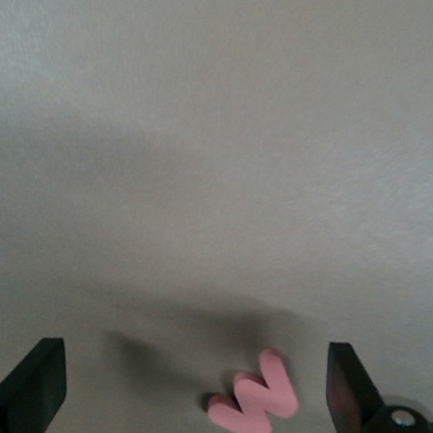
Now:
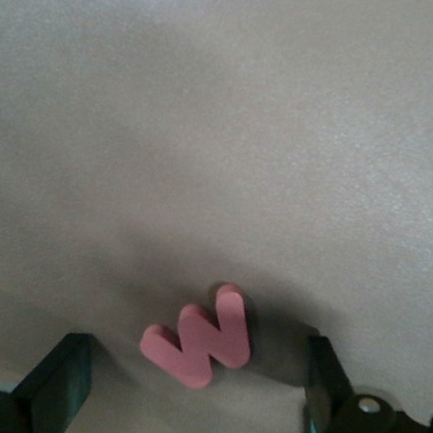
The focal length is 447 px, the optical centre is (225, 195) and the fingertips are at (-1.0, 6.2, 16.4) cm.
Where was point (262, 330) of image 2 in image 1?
[302, 379]
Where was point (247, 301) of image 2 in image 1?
[285, 360]
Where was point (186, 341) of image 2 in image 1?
[245, 404]
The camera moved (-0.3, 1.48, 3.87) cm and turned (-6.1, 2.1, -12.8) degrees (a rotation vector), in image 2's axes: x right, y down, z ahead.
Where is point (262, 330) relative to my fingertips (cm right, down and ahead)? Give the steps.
Match in image 1: (302, 379)
Lens distortion: small
Without the rotation = (302, 379) rotated by (6.1, -2.1, 12.8) degrees = (247, 335)
Disparity in x = 247 - 262 = -15 px
Pixels from centre = 247 - 225 = 22 px
Depth = (focal length * move right - pixels from centre * move ahead) / disparity = (447 * (-0.3) - 22 * 3.87) / (-15) = (-134.1 - 85.14) / (-15) = -219.24 / (-15) = 14.6 cm
Right of the camera = (x - centre x) * depth / focal length = (262 - 225) * 14.6 / 447 = 1.2 cm
Down from the camera = (y - centre y) * depth / focal length = (330 - 195) * 14.6 / 447 = 4.4 cm
From the fingertips = (right, down, depth) - fingertips = (1.2, 4.4, 14.6) - (-1.0, 6.2, 16.4) = (2.2, -1.8, -1.8) cm
If I closed now, would that point be between the fingertips? no
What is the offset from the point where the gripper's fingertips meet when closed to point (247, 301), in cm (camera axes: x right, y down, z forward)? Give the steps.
Match in image 1: (285, 360)
Lens distortion: small
Without the rotation = (285, 360) rotated by (6.1, -2.1, 12.8) degrees = (235, 315)
Disparity in y = 315 - 301 = 14 px
Pixels from centre = 315 - 195 = 120 px
Depth = (focal length * move down - pixels from centre * move ahead) / disparity = (447 * 1.48 - 120 * 3.87) / 14 = (661.56 - 464.4) / 14 = 197.16 / 14 = 14.1 cm
Right of the camera = (x - centre x) * depth / focal length = (247 - 225) * 14.1 / 447 = 0.7 cm
Down from the camera = (y - centre y) * depth / focal length = (301 - 195) * 14.1 / 447 = 3.3 cm
From the fingertips = (right, down, depth) - fingertips = (0.7, 3.3, 14.1) - (-1.0, 6.2, 16.4) = (1.7, -2.9, -2.3) cm
If I closed now, would that point be between the fingertips? no
